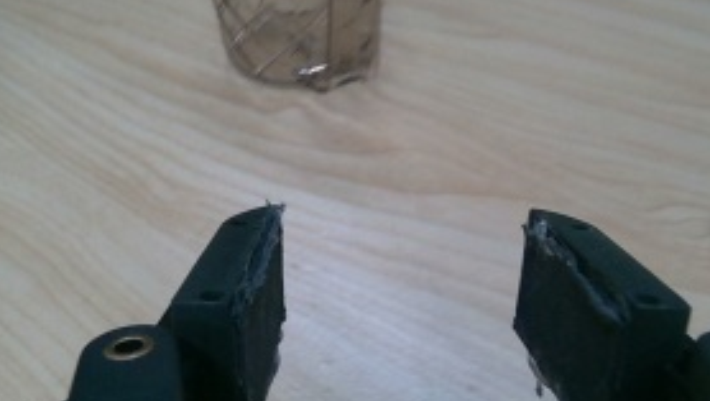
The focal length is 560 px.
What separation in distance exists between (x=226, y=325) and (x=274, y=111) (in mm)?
181

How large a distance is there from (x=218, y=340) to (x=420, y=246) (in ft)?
0.408

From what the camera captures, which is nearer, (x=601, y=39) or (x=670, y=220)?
(x=670, y=220)

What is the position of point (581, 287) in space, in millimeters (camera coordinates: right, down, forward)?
(33, 13, 81)

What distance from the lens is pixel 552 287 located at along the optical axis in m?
0.090

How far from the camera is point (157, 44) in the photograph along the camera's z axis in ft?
0.927

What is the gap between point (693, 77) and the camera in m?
0.252

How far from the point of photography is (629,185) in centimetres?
20.7

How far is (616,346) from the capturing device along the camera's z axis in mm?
72

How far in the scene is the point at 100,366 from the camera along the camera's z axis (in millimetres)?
64

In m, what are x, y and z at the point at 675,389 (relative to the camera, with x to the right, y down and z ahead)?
(0.042, 0.025, 0.070)

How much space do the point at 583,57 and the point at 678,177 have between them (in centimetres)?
8.3

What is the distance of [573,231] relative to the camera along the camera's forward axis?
3.65 inches

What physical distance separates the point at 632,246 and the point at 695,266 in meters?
0.020

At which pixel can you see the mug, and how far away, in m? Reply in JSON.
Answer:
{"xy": [294, 3], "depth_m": 0.227}

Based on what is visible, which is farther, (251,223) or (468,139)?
(468,139)

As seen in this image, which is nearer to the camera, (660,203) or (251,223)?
(251,223)

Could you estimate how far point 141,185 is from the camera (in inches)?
8.41
